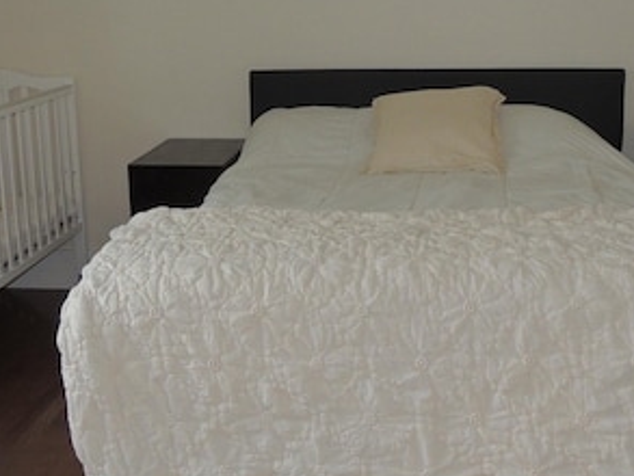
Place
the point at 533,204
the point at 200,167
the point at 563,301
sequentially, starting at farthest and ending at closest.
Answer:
the point at 200,167, the point at 533,204, the point at 563,301

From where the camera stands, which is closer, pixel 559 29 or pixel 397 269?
pixel 397 269

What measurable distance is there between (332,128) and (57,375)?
133 cm

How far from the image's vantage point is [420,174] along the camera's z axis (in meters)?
3.51

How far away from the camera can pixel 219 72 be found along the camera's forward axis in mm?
4306

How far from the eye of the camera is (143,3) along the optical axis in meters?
4.26

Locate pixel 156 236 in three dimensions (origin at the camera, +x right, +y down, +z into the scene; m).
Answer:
(-0.39, -0.01, 2.53)

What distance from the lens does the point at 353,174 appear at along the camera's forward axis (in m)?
3.61

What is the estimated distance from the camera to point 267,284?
2.30 m

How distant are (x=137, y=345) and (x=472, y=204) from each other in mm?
1260

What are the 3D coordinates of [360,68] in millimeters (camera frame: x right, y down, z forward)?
(181, -708, 4210)

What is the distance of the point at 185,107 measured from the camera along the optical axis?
4374 millimetres

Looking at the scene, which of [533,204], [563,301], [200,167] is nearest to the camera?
[563,301]

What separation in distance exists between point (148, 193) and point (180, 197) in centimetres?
13

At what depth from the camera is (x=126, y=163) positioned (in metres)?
4.48

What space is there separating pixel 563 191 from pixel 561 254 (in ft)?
3.06

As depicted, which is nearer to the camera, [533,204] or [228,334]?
[228,334]

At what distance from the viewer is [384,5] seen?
4.15 metres

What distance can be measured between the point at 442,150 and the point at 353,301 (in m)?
1.42

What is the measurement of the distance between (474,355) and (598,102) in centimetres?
214

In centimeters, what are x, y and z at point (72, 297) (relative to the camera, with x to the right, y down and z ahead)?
(-55, 13, 234)

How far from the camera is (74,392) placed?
92.4 inches
